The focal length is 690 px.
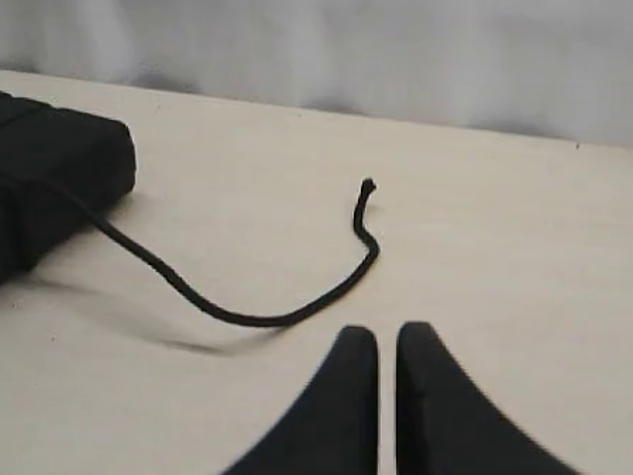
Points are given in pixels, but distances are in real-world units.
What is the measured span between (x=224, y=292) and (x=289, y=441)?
14.76 inches

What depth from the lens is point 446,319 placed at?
44.1 centimetres

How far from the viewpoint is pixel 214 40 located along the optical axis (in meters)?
0.723

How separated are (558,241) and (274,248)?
8.70 inches

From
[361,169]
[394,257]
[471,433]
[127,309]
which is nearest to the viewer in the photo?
[471,433]

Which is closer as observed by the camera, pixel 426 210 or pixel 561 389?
pixel 561 389

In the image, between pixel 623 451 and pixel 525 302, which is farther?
pixel 525 302

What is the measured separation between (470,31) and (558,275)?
0.288 meters

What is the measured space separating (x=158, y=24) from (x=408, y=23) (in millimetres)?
259

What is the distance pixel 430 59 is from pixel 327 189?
0.208 meters

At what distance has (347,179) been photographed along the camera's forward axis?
0.595 m

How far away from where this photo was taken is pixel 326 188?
1.896 ft

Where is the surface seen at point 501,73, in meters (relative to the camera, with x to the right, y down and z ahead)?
(0.184, -0.163, 0.680)

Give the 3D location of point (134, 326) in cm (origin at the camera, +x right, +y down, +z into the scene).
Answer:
(-10.6, 5.2, 41.9)

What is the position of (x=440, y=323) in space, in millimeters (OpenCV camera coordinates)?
(78, 54, 436)

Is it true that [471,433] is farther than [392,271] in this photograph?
No

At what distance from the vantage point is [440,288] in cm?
47.0

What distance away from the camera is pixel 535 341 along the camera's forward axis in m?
0.426

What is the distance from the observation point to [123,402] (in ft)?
1.216

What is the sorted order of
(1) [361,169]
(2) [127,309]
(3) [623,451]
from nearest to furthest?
(3) [623,451], (2) [127,309], (1) [361,169]

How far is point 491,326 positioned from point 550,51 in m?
0.344

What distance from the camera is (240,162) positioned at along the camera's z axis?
60.6 centimetres

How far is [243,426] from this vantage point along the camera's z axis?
1.184ft
